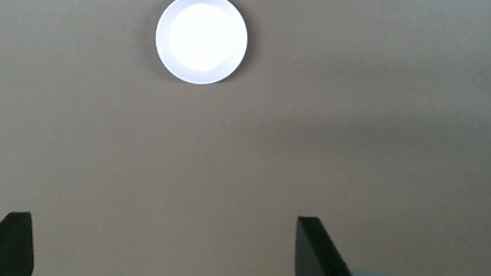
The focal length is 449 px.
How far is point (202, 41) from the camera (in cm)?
62.8
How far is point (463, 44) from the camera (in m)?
0.605
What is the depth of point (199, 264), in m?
0.675
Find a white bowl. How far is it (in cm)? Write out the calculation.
Position in the image: (201, 40)
Edge pixels: (154, 38), (247, 38)
Size in the image = 247 - 154 = 93 px
Actual size ≈ 12.5 cm
Depth = focal length · actual size / size in the image = 449 · 12.5 / 93 = 60.3 cm
